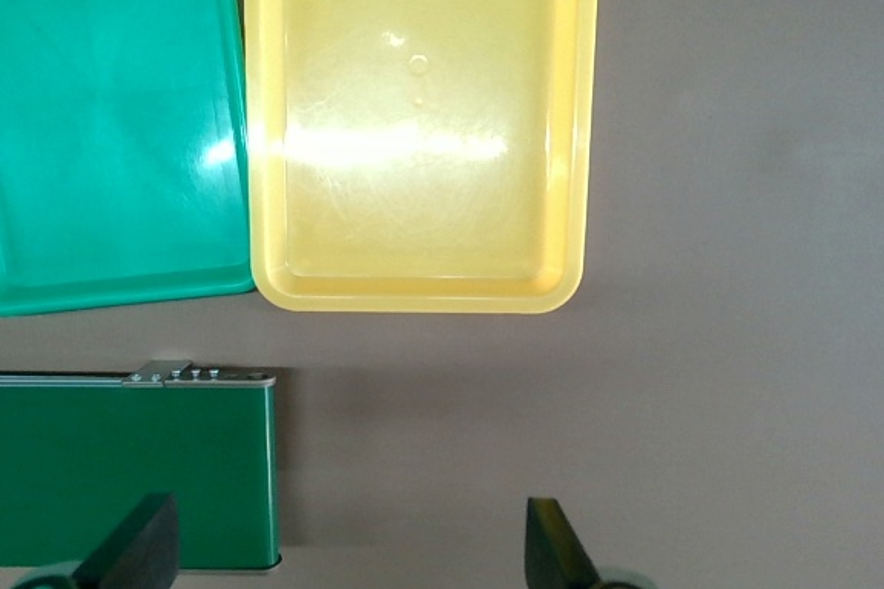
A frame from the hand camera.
**Question:** How far do I shift left or right to line up with the yellow tray near column 421, row 54 (centimetres)? Reply in plain English.
**Answer:** It's 3 cm right.

**Question:** Compute the depth of the yellow tray near column 421, row 54 in camera coordinates. In centimetres, please. Reply in plain English.
**Answer:** I'd say 47 cm.

